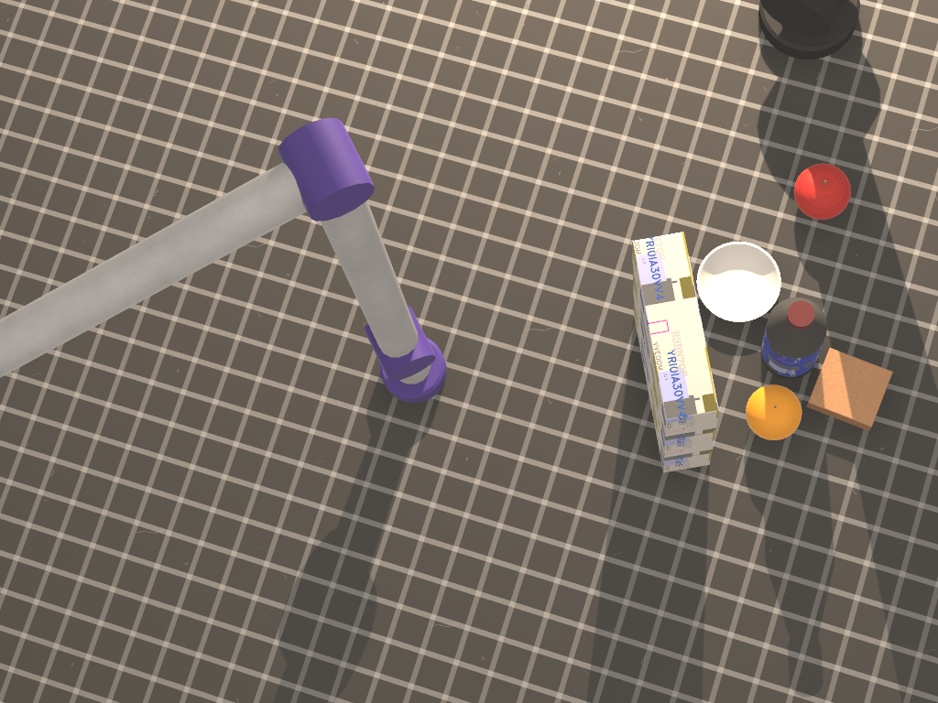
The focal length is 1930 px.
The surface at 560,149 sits 241cm from the camera.
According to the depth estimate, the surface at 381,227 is 240cm from the camera.
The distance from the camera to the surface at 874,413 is 227cm.
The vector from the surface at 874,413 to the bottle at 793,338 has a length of 17cm.
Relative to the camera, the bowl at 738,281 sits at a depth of 234cm.
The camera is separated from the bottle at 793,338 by 217cm.
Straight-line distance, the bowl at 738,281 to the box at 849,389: 19cm.
